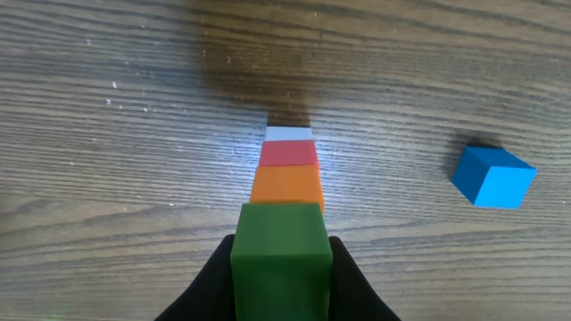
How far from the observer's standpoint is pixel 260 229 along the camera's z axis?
0.084 meters

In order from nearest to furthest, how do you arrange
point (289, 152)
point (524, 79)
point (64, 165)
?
point (289, 152) → point (524, 79) → point (64, 165)

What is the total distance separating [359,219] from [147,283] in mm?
172

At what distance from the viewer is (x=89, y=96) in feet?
0.537

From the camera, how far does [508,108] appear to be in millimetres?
166

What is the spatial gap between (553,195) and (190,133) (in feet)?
0.782

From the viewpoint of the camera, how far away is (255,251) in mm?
77

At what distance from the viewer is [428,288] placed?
0.232 metres

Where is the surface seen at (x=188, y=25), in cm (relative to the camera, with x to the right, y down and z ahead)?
(-4.8, -7.0, 14.7)

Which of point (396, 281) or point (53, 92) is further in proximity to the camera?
point (396, 281)

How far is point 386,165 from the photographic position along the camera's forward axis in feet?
0.598

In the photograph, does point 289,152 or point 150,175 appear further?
point 150,175

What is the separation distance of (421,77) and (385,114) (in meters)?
0.027

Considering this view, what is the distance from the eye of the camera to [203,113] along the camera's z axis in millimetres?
168

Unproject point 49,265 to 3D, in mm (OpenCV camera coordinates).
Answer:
(-179, 78, 221)

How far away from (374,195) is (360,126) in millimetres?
50

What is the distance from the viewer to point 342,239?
0.209 m

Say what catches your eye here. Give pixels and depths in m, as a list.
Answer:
- green cube [281,240]: 0.080 m
- blue cube [492,175]: 0.156 m
